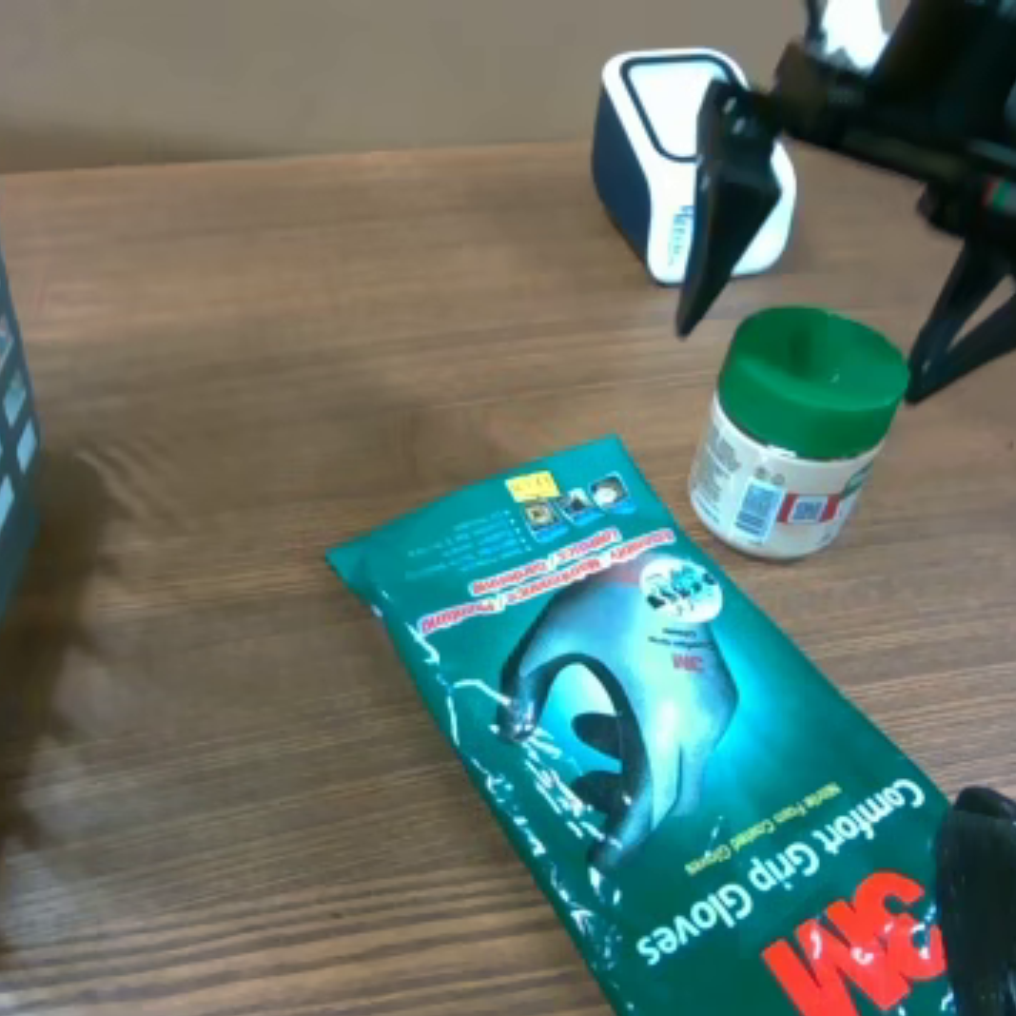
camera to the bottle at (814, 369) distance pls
About 34.3 cm from the camera.
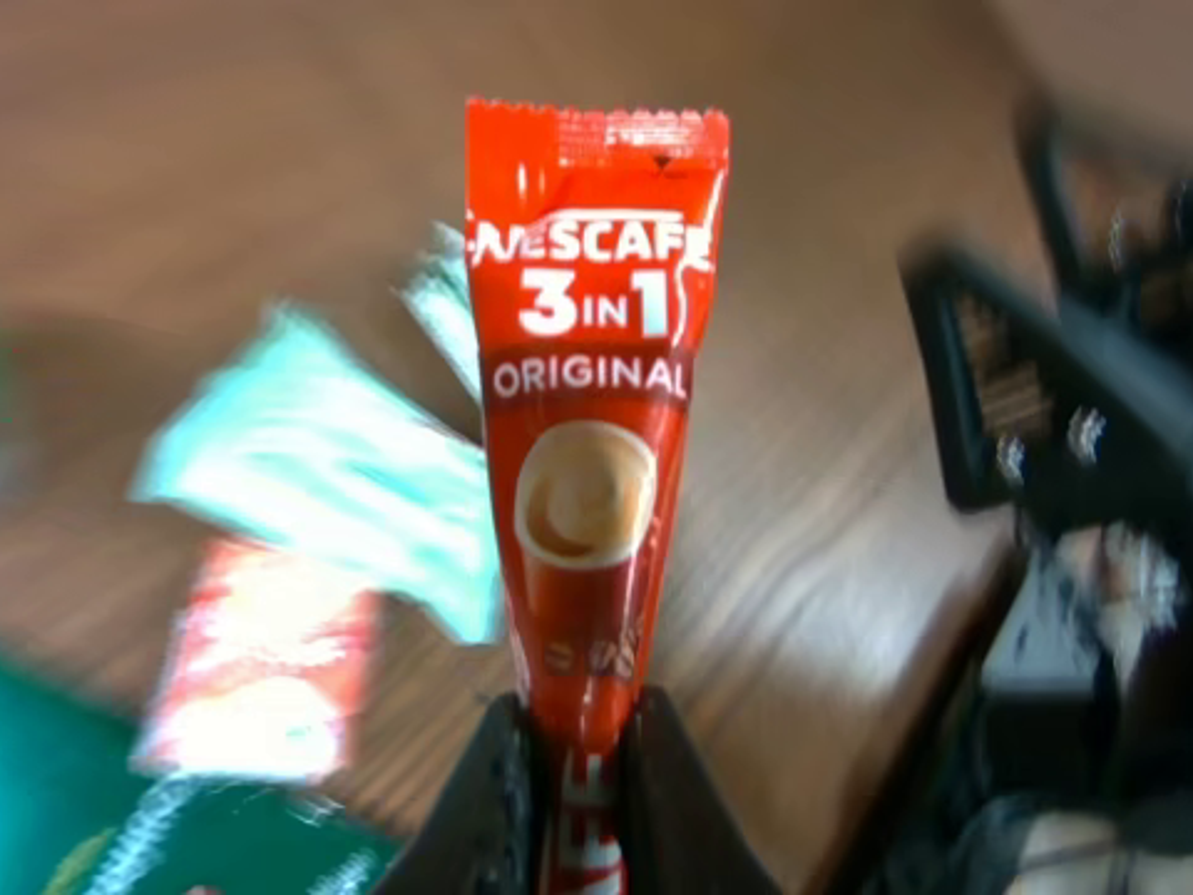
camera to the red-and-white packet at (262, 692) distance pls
About 27.7 cm from the camera.
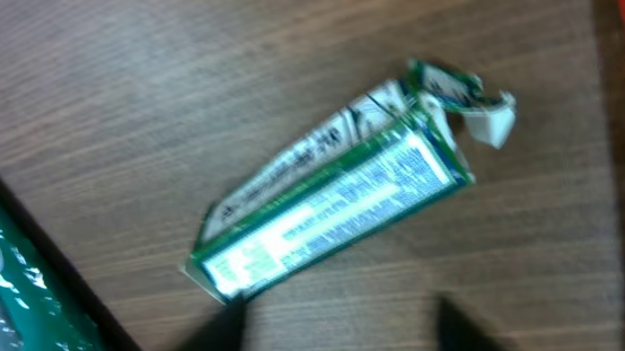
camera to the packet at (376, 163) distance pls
About 9.9 cm from the camera.
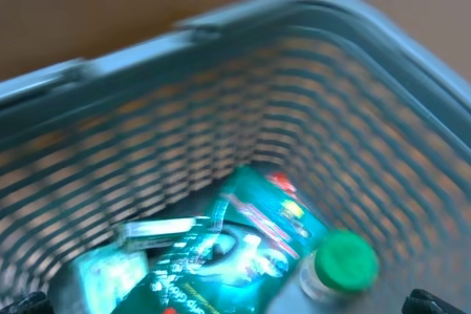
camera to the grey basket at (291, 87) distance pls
About 37.5 cm from the camera.
